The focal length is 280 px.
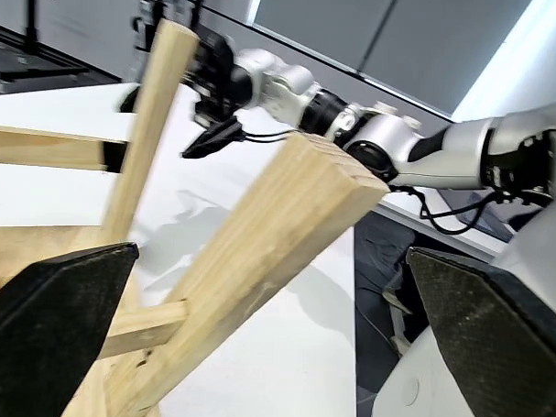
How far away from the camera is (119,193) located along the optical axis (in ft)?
0.81

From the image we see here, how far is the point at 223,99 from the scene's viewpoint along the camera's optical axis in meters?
0.33

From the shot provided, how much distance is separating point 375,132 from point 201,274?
0.928 ft

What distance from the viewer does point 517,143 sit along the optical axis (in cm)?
27.0

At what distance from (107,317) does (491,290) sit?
100 millimetres

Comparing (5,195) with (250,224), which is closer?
(250,224)

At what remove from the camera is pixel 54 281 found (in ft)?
0.21

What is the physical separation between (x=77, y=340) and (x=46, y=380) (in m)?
0.01

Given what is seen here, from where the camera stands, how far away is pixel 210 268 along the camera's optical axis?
0.13m

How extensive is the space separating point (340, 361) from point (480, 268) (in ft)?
0.98

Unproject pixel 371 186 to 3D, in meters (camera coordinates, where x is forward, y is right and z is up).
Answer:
(0.092, 0.031, 0.007)

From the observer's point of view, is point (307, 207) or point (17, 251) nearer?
point (307, 207)

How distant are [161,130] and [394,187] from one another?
0.921ft

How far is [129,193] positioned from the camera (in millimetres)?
247

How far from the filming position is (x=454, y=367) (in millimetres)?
71

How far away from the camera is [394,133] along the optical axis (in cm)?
33.8

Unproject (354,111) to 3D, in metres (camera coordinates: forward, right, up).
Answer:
(0.362, 0.096, 0.122)

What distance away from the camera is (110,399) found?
193mm

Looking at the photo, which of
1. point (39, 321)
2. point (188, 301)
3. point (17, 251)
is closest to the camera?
point (39, 321)

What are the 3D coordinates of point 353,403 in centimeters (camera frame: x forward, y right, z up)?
(27.5, 7.8, -20.3)

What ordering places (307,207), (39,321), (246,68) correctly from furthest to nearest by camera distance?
1. (246,68)
2. (307,207)
3. (39,321)

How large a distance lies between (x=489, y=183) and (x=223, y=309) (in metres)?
0.31

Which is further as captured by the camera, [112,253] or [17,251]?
[17,251]
